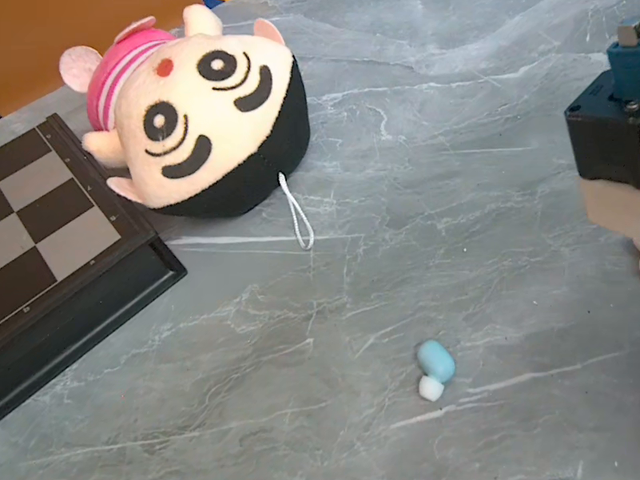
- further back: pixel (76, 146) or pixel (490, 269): pixel (76, 146)
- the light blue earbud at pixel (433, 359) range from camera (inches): 10.4
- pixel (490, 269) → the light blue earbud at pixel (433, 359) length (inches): 2.6
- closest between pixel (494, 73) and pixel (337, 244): pixel (337, 244)
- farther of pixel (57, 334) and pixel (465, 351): pixel (57, 334)
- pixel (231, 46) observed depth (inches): 13.1
